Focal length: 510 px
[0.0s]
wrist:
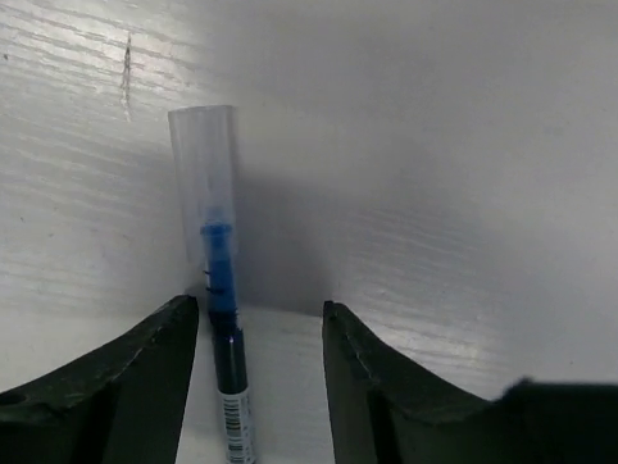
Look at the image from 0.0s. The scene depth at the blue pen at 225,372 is 148 millimetres.
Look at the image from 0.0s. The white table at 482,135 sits 143 millimetres from the camera.
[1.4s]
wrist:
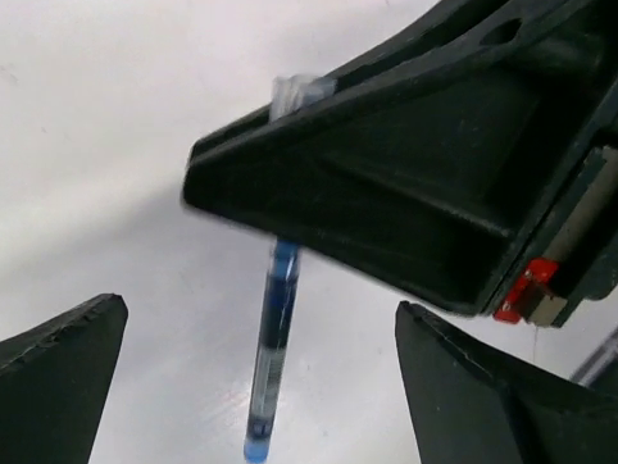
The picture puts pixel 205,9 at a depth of 310 millimetres.
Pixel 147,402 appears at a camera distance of 265 millimetres.
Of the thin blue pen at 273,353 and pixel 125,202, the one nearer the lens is the thin blue pen at 273,353.
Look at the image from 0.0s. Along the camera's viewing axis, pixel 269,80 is 131 millimetres out.
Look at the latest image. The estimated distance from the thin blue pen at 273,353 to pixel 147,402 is 136 millimetres.
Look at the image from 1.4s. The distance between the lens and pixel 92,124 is 266 millimetres.
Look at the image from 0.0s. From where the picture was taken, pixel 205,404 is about 159 millimetres away.
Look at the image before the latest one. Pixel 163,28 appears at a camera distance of 124 millimetres.
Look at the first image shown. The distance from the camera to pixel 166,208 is 137 millimetres.
